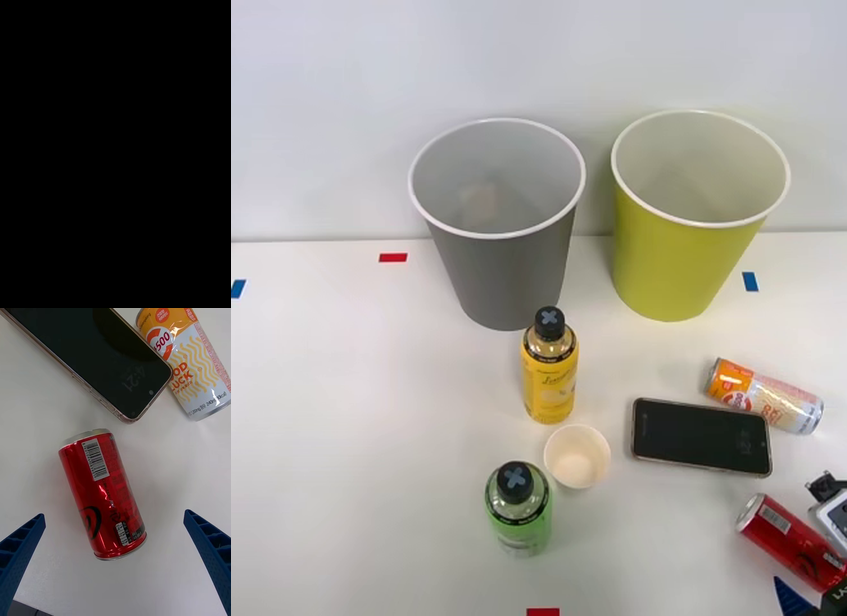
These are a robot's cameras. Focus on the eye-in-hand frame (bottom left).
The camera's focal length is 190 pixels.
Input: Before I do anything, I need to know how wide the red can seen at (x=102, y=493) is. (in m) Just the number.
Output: 0.048
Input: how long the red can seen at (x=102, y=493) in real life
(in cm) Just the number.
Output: 9.8
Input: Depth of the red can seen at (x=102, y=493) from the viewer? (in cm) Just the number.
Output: 15.0
